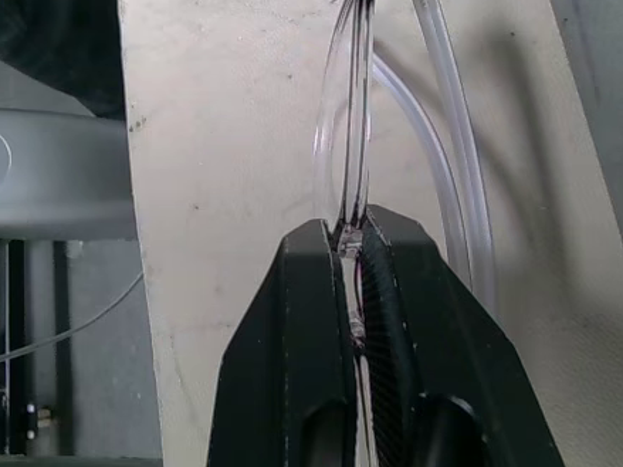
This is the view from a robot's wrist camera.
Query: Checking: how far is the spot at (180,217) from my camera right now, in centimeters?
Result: around 15.3 centimeters
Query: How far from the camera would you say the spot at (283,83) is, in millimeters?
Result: around 148 millimeters
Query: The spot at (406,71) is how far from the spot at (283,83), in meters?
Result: around 0.034 meters
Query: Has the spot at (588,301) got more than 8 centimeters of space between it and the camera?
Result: yes
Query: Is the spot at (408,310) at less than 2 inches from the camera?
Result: no
